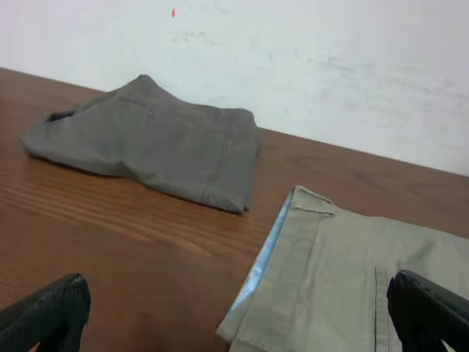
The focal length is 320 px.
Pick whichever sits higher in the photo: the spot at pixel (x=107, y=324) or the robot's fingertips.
In the photo, the robot's fingertips appear higher than the spot at pixel (x=107, y=324).
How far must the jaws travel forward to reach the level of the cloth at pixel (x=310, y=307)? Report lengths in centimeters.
13.8 cm.
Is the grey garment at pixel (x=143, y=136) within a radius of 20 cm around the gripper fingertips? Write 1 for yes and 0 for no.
0
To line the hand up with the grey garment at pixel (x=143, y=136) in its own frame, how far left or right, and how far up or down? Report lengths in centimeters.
Move the gripper 12.6 cm left and 6.3 cm down.
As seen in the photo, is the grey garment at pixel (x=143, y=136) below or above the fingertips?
The grey garment at pixel (x=143, y=136) appears above the fingertips in the photo.
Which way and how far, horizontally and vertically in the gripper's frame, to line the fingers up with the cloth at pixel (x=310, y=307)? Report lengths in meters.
In the tool frame, pointing the fingers straight at the cloth at pixel (x=310, y=307) calls for a shift of 0.065 m right and 0.164 m down.
